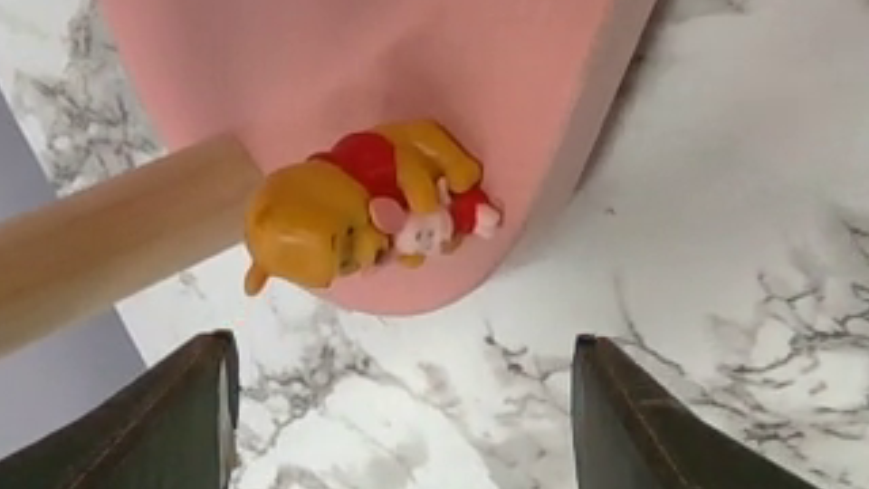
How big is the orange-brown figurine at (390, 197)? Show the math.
Real size ≈ 5.0 cm
Opposite edges: (246, 232), (481, 176)
Size in the image = √((481 − 246)² + (232 − 176)²) = 242 px
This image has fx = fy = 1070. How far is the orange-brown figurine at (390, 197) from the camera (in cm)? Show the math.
Depth = focal length × real size / size in the image = 1070 × 5.0 / 242 = 22.1 cm
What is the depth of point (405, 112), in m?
0.235
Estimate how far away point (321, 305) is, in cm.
35.3
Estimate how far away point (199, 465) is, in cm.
12.6
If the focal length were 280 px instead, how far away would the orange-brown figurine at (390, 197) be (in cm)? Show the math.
Depth = focal length × real size / size in the image = 280 × 5.0 / 242 = 5.8 cm
